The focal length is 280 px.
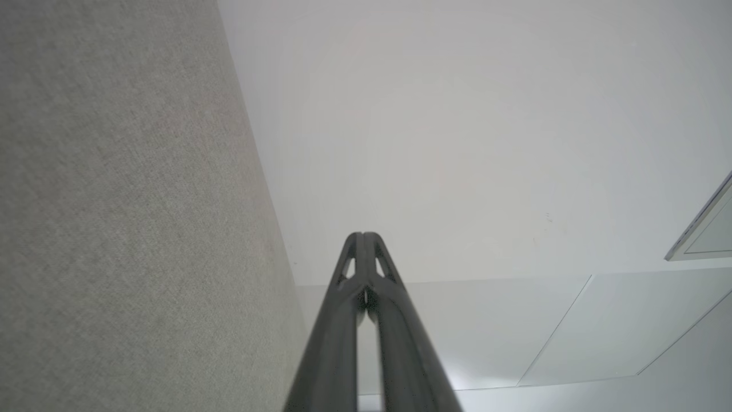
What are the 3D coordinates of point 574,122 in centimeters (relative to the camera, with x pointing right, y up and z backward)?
(38.1, 13.0, -48.6)

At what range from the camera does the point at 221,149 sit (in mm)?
282

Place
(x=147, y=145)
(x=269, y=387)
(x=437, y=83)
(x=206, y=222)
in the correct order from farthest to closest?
(x=437, y=83) > (x=269, y=387) > (x=206, y=222) > (x=147, y=145)

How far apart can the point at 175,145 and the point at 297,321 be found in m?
0.465

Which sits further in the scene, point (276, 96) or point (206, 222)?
point (276, 96)

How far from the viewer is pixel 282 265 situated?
478mm

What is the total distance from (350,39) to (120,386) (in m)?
0.495

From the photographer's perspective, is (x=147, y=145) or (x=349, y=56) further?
(x=349, y=56)

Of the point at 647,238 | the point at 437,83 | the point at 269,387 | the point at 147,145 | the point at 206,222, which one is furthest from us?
the point at 647,238

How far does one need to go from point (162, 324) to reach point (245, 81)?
0.434 metres

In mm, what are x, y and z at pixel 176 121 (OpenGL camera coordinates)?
(-144, 58, -216)

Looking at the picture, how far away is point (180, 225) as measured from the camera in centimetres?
21.2

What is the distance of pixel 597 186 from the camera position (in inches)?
22.17

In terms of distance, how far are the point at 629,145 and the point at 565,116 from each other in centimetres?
15.9

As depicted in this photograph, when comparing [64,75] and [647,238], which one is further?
[647,238]

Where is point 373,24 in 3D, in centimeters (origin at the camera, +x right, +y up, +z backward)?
(1.9, 27.4, -44.7)

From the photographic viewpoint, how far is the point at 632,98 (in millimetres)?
460

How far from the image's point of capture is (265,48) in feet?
1.549

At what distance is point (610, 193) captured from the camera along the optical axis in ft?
1.876

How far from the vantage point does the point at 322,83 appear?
0.497m

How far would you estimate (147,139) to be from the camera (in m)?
0.184

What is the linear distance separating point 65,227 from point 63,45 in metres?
0.090

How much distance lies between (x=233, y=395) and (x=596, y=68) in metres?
0.676
